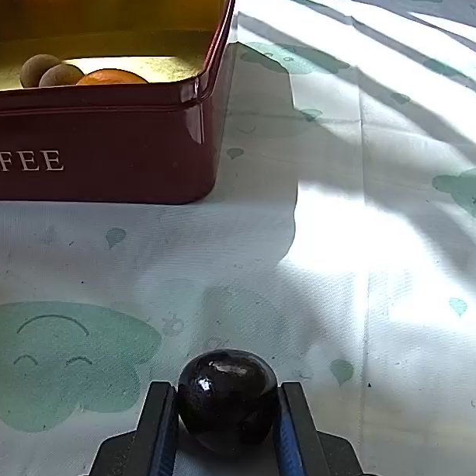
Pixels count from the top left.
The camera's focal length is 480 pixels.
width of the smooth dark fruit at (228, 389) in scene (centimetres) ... 2.4
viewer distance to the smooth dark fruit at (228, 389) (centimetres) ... 10.8
